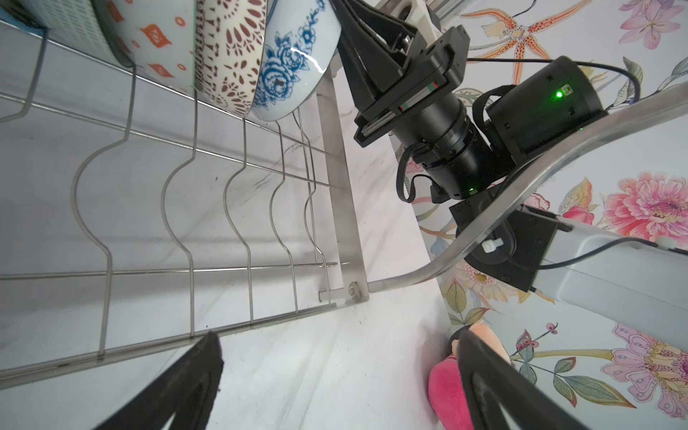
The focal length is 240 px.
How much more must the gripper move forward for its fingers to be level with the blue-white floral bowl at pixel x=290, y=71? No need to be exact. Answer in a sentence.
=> Only counting the approach direction, the blue-white floral bowl at pixel x=290, y=71 is forward of the fingertip plane by 13 cm.
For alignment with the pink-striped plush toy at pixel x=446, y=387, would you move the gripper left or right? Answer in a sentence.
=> The pink-striped plush toy at pixel x=446, y=387 lies to the gripper's right.
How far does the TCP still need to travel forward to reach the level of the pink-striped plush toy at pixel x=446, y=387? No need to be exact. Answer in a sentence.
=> Moving straight along its axis, the tool tip reaches the level of the pink-striped plush toy at pixel x=446, y=387 after 13 cm.
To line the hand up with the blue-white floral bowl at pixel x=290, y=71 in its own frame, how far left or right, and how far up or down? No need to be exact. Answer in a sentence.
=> In gripper coordinates, pointing the fingers straight at the blue-white floral bowl at pixel x=290, y=71 calls for a shift of 3 cm left and 9 cm up.
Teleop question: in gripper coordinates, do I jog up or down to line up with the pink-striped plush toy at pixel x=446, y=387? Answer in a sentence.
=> In the end effector's frame, the vertical direction toward the pink-striped plush toy at pixel x=446, y=387 is down.
